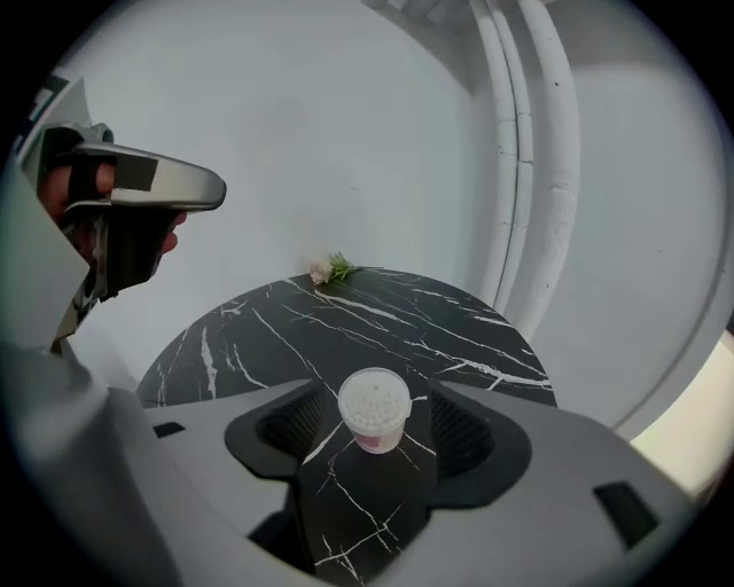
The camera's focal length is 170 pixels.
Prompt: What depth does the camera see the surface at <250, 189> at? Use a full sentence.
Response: Judging by eye, the surface at <250, 189> is 465 mm from the camera.

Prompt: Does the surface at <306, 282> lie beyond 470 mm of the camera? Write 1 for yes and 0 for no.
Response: 1

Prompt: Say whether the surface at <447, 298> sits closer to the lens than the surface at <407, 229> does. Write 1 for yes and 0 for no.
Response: 1

